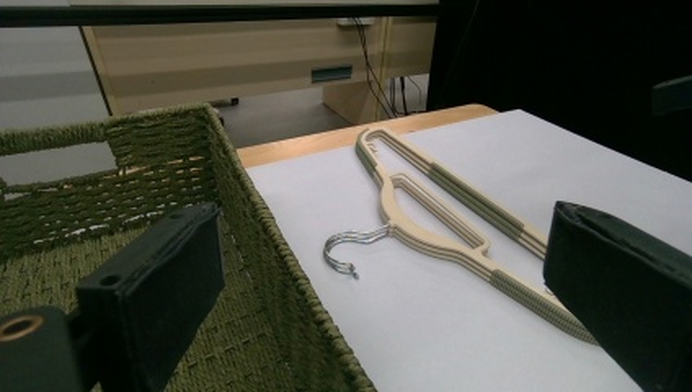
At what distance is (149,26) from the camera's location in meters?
1.197

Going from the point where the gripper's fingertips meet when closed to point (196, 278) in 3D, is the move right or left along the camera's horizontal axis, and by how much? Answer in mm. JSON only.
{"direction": "left", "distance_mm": 42}

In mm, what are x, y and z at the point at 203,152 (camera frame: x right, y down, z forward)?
(-148, -45, 364)

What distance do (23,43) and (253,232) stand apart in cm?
125.9

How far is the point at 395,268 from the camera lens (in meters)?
0.344

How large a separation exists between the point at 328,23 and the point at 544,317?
1.482m

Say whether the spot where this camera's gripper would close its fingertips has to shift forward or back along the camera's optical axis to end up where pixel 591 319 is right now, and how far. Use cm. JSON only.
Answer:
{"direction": "back", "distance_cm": 3.6}

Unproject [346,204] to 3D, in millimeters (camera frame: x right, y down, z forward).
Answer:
(0, 11, 422)

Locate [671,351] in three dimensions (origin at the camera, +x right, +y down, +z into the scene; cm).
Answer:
(5.6, 2.7, 6.1)

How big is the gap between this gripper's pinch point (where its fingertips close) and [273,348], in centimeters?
19.3

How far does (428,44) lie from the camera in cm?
181.4

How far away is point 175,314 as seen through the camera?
2.71 inches

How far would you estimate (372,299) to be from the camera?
1.025 ft

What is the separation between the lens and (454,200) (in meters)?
0.445

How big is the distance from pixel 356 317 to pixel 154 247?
25.0 centimetres

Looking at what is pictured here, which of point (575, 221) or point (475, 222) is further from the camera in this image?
point (475, 222)

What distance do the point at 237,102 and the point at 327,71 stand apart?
83.0 centimetres

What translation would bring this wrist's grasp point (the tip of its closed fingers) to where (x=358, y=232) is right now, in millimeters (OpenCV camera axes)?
(3, 32, 269)

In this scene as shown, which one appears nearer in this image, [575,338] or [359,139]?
[575,338]

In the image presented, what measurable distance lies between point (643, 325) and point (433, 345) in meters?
0.234

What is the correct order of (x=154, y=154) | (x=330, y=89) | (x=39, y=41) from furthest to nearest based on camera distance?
1. (x=330, y=89)
2. (x=39, y=41)
3. (x=154, y=154)

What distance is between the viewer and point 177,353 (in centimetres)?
7.0

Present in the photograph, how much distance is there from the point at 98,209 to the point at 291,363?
0.805 ft

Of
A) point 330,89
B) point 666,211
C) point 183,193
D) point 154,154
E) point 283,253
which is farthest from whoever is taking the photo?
point 330,89

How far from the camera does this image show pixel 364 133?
0.562 metres

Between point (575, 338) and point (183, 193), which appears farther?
point (183, 193)

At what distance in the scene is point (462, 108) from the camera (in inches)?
29.56
